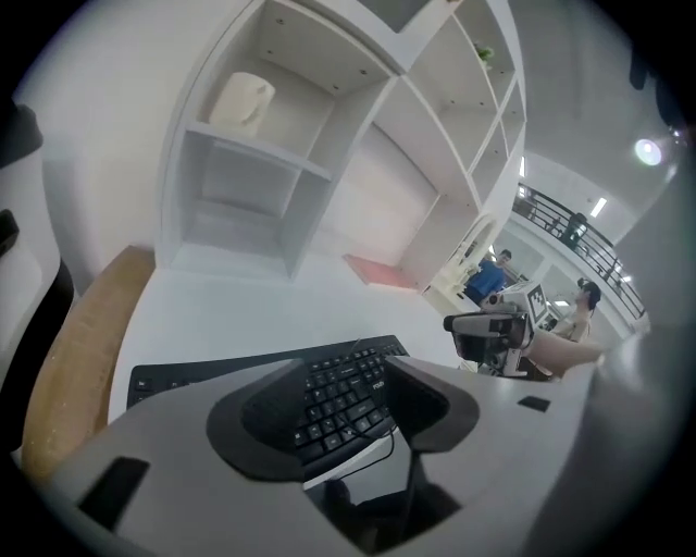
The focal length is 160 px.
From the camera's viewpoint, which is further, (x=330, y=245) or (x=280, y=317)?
(x=330, y=245)

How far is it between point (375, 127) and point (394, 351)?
0.646 metres

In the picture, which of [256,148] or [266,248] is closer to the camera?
[256,148]

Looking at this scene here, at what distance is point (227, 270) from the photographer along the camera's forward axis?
29.5 cm

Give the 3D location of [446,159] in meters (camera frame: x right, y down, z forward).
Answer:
(0.303, -0.363, 0.384)

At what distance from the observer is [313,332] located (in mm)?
299

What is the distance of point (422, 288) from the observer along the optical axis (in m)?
0.758

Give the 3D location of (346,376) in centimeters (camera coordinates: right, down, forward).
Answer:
(0.0, 13.8, 21.2)

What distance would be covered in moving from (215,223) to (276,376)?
1.634ft

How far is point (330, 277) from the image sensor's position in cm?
48.9

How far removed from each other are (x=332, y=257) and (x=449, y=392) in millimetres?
595

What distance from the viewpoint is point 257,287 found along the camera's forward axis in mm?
307

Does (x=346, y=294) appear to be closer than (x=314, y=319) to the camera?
No

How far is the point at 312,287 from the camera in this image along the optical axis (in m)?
0.407

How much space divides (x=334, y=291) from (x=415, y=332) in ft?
0.937

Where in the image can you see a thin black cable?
(392, 445)

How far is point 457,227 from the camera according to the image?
63.4cm

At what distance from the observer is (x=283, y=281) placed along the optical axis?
1.194 ft
